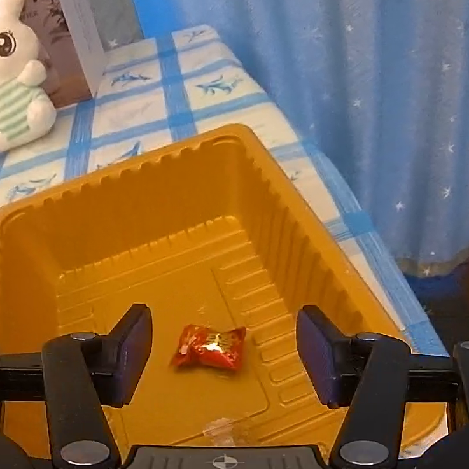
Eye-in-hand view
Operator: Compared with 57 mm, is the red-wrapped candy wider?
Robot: Nope.
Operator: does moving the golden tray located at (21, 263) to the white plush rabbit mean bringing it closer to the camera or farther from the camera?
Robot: Farther.
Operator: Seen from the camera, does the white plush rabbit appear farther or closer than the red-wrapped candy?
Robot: Farther.
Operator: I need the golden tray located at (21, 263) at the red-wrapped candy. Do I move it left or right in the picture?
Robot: Right.
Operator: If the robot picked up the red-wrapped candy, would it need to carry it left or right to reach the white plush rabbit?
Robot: Left.
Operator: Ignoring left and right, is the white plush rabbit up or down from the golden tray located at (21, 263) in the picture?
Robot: Up.
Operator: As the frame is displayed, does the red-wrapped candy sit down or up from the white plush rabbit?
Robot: Down.
